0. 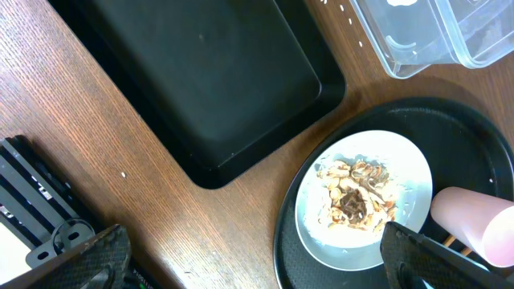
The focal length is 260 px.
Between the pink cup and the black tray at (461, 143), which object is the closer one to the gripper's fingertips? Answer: pink cup
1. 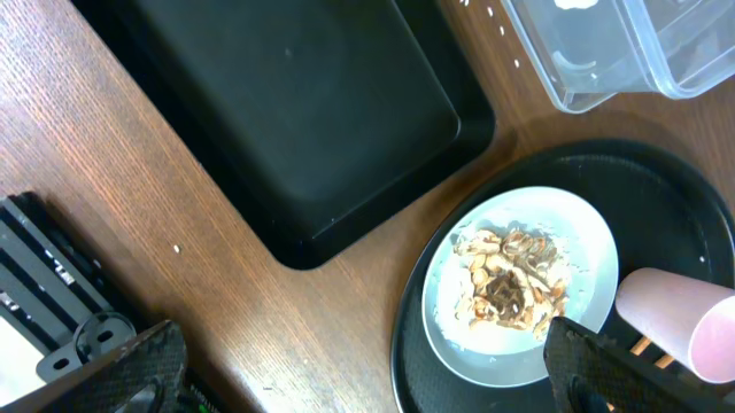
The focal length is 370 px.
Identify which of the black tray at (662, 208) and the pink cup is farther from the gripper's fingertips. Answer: black tray
